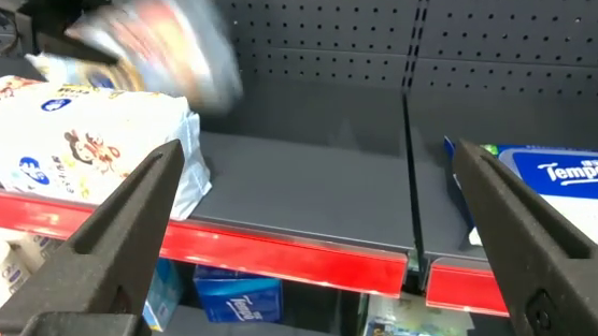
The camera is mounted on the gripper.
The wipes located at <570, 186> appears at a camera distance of 0.306 meters.
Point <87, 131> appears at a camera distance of 0.278 meters.
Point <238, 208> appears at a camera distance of 0.348 meters.
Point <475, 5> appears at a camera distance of 0.438 meters.
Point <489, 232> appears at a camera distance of 0.101 meters.
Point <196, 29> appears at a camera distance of 0.367 meters.
